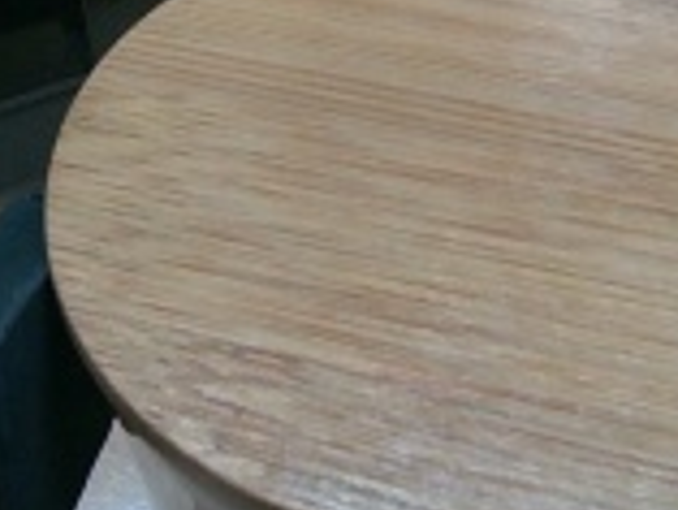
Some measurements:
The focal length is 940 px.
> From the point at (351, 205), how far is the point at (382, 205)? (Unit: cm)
0.2 cm
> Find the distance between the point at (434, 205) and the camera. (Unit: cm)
6.8 cm
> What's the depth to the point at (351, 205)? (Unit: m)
0.068 m
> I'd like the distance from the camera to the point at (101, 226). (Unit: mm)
67 mm
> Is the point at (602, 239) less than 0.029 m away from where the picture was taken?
no
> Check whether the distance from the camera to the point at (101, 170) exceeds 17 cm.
no
